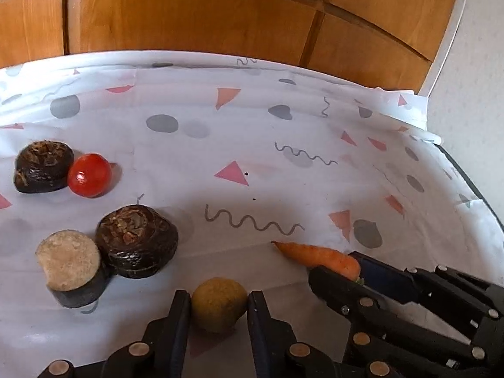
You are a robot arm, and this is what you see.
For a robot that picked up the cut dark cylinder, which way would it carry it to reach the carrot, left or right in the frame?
right
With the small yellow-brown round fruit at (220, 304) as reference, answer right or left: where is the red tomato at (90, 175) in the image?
left
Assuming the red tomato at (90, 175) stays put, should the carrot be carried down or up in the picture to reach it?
up
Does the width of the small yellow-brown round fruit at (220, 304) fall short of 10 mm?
Nope
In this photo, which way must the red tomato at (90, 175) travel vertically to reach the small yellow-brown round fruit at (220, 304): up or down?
down
